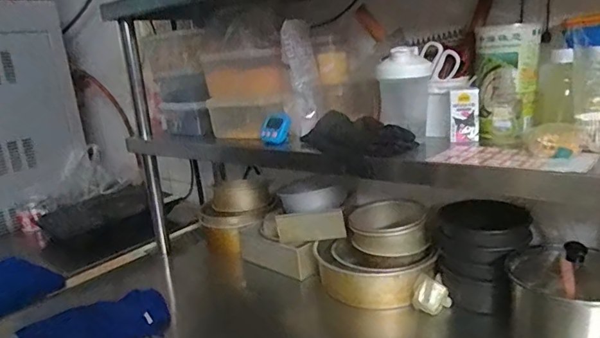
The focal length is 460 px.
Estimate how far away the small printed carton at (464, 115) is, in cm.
78.8
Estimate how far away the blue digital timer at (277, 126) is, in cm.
90.4
